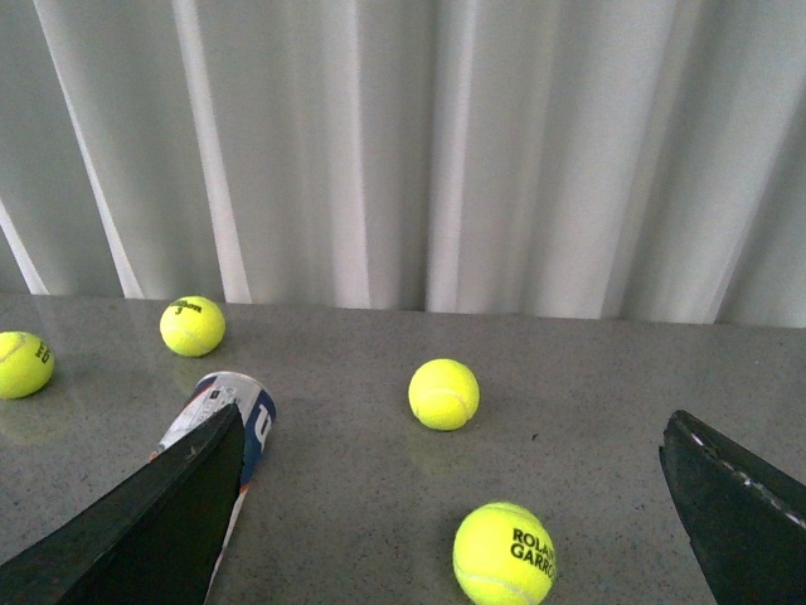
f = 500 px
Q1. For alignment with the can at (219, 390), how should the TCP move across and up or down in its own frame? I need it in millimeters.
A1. left: 158 mm, down: 191 mm

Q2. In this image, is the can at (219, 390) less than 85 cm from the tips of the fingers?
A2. yes

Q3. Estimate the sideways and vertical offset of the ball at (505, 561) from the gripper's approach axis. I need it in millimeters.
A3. right: 54 mm, down: 217 mm

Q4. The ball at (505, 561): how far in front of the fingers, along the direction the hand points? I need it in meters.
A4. approx. 0.111 m

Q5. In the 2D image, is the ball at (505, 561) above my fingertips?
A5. no

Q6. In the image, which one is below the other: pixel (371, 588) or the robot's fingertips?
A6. pixel (371, 588)

